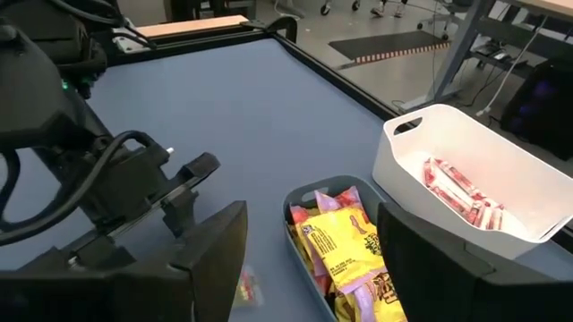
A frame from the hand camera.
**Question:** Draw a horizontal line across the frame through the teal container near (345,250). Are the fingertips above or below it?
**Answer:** Above

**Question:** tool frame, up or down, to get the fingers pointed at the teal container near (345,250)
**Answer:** down

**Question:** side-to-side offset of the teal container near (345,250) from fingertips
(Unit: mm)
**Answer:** 40 to the right

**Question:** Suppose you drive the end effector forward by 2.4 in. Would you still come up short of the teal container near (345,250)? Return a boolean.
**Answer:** True

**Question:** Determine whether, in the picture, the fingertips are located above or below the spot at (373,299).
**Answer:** Above

